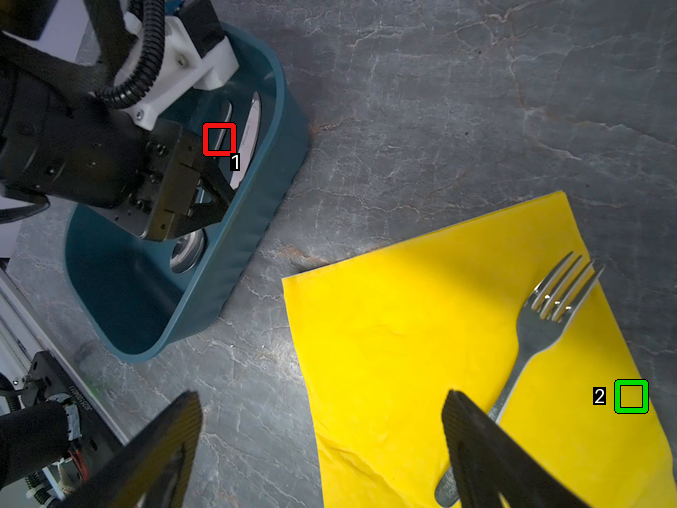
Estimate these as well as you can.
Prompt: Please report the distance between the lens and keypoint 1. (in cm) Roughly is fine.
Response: 27

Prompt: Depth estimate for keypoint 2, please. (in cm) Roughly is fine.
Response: 16

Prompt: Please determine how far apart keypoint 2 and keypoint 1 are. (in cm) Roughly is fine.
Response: 34

